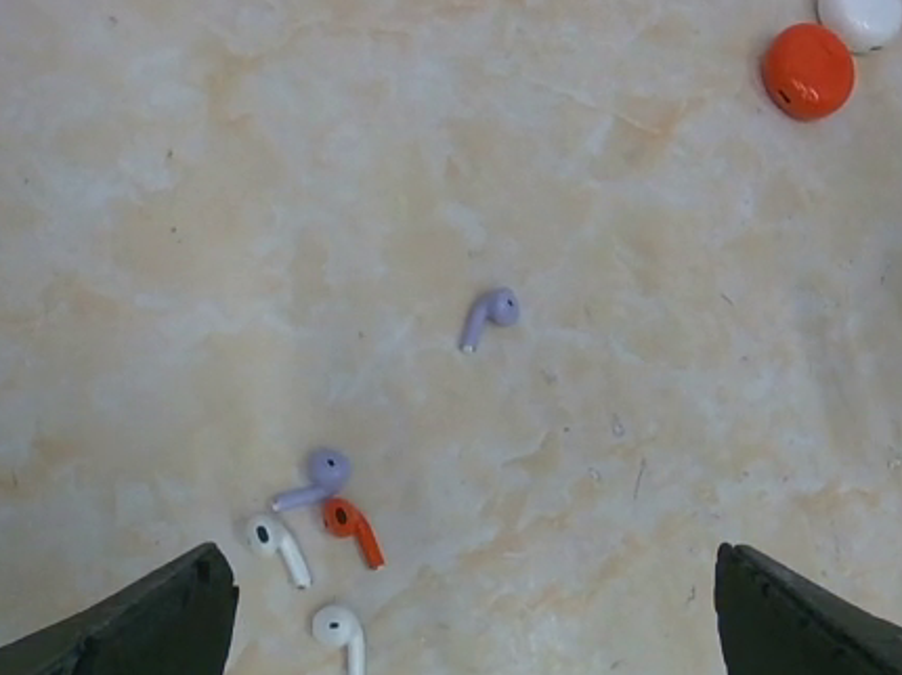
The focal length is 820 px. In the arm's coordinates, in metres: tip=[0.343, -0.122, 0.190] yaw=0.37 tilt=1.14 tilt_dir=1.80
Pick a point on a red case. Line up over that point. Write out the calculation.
Red case: pixel (808, 70)
Going straight down, the gripper lands at: (353, 622)
Gap right in the picture ~ 0.217 m
Gap up in the picture ~ 0.277 m
Picture right, in the arm's axes = (cos(yaw), sin(yaw)) = (cos(0.37), sin(0.37)) = (0.932, 0.362)
Picture up, in the arm's axes = (-sin(yaw), cos(yaw)) = (-0.362, 0.932)
Move = gap right * picture right + gap up * picture up = 0.217 * (0.932, 0.362) + 0.277 * (-0.362, 0.932) = (0.102, 0.337) m
New position = tip + move = (0.343, -0.122) + (0.102, 0.337) = (0.445, 0.215) m
Length of the move = sqrt(0.102**2 + 0.337**2) = 0.352 m
Lined up to begin with (within 0.02 m)? 0.352 >= 0.02, so no
